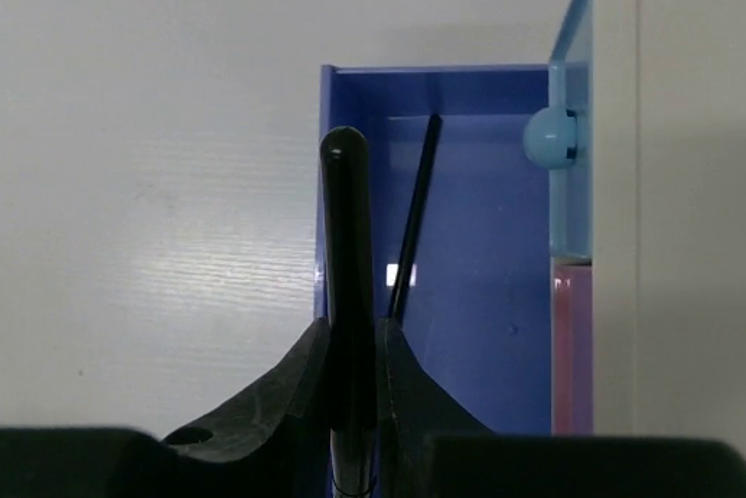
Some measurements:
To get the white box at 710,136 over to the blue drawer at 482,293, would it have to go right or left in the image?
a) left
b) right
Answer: a
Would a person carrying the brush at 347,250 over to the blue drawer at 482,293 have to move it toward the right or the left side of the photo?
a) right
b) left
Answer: a
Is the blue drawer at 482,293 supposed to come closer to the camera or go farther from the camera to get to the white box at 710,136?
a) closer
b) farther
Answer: a
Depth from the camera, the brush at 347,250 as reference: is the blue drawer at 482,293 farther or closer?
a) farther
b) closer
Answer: a
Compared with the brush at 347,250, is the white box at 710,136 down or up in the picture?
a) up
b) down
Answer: a
